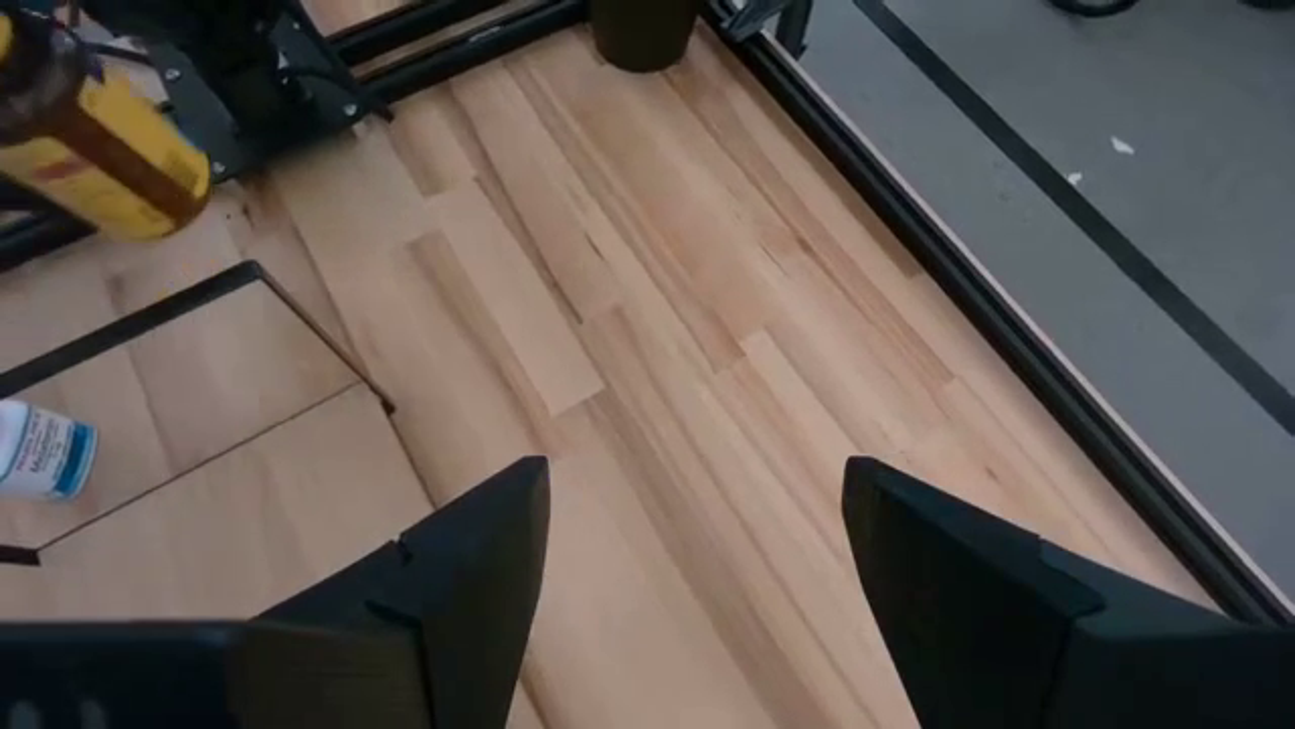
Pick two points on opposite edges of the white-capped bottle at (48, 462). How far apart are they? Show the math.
Actual span ≈ 5.5 cm
Edges: (48, 412), (48, 499)
Span in the image = 499 − 412 = 87 px
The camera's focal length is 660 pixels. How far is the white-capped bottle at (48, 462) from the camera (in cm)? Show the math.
Depth = focal length × actual span ÷ span in the image = 660 × 5.5 ÷ 87 = 41.7 cm
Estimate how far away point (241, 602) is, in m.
0.36
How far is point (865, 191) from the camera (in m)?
0.52
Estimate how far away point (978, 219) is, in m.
1.55
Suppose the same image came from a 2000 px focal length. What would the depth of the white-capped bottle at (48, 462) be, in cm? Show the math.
Depth = focal length × actual span ÷ span in the image = 2000 × 5.5 ÷ 87 = 126.4 cm
